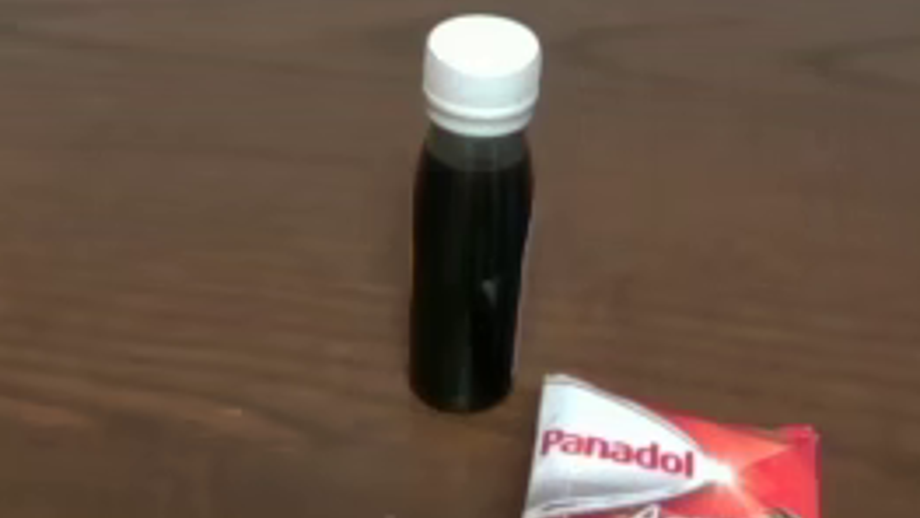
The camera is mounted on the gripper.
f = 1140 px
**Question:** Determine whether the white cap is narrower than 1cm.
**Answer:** no

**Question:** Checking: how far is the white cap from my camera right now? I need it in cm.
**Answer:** 28.7

